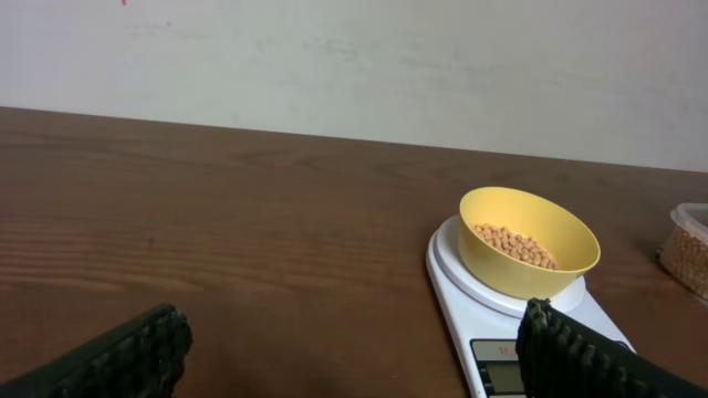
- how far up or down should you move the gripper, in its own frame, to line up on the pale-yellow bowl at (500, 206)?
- down 9.4 cm
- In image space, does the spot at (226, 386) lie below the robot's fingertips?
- yes
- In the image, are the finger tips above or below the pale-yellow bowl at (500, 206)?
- below
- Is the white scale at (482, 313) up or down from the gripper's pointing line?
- down
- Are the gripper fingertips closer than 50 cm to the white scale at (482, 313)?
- yes
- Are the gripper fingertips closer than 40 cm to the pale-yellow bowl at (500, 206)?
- yes
